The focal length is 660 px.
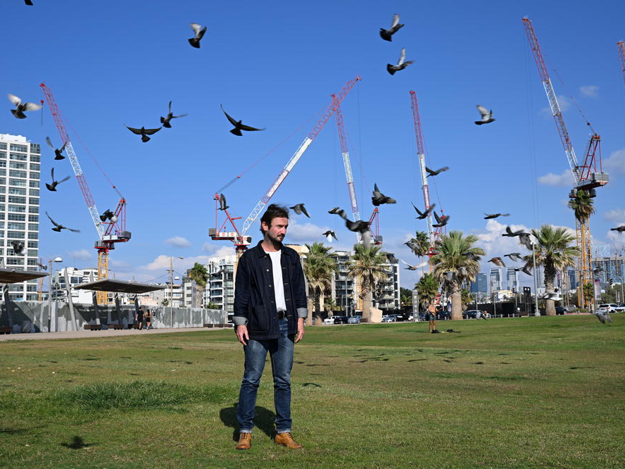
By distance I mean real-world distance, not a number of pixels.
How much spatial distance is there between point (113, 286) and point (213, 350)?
36.3m

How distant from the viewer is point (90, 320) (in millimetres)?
56391

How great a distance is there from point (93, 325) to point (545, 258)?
45.4 m

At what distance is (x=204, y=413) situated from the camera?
7.10 metres

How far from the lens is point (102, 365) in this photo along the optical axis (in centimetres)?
1351

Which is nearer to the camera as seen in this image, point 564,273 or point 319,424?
point 319,424

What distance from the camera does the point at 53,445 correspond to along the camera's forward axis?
5410 millimetres

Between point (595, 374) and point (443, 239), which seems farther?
point (443, 239)

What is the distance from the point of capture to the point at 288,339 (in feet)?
20.0

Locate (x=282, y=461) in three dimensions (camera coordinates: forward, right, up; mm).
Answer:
(5066, -232, -1756)

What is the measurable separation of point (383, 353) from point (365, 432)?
12764 millimetres

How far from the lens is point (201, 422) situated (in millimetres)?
6574

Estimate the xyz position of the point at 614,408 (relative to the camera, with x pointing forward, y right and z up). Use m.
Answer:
(7.71, 3.51, -2.02)

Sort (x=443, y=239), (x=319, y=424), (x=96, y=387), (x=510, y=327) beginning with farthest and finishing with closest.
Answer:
1. (x=443, y=239)
2. (x=510, y=327)
3. (x=96, y=387)
4. (x=319, y=424)

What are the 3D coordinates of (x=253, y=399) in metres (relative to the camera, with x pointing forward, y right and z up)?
(5.95, -0.54, -1.50)

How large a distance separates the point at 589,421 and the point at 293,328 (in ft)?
10.7

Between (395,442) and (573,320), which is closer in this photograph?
(395,442)

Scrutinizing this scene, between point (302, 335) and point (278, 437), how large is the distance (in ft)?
3.18

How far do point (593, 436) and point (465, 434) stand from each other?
112 centimetres

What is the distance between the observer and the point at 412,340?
28.3 m

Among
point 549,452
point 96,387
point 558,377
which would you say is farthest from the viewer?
point 558,377

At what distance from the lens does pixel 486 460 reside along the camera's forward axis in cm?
502

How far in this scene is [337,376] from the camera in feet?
38.4
